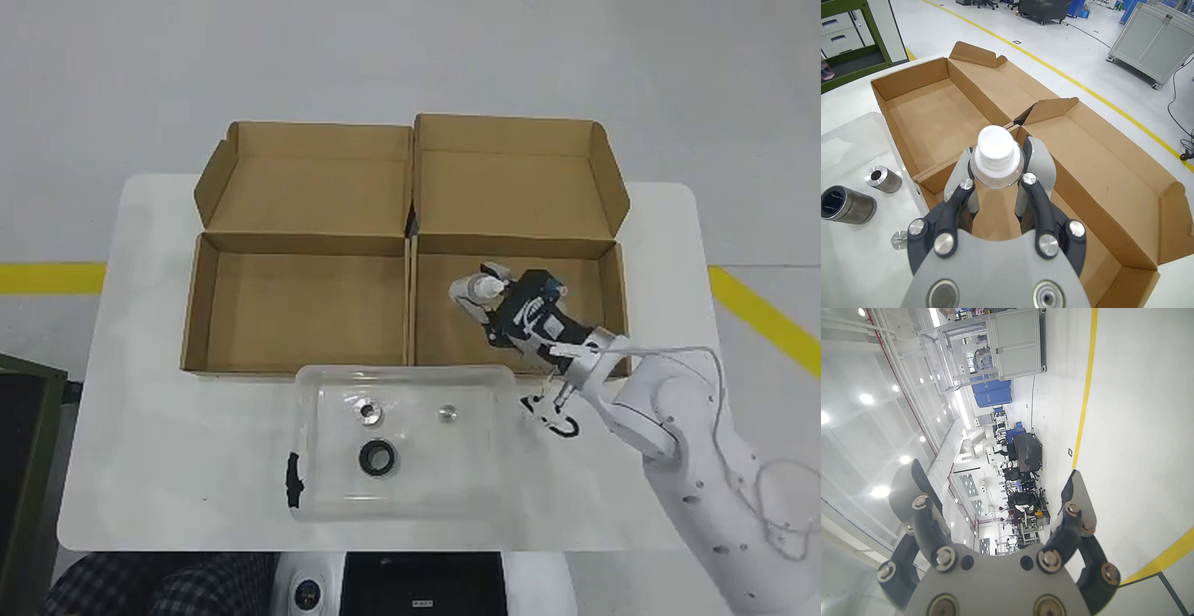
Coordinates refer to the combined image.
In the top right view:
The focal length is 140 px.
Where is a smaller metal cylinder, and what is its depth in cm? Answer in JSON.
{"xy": [883, 178], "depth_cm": 23.3}
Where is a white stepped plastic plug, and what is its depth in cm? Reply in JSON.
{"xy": [994, 142], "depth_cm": 8.4}
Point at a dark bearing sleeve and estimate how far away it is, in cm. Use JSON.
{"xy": [847, 205], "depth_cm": 19.4}
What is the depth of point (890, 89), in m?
0.38
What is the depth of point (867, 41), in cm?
123.9
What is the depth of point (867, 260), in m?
0.21
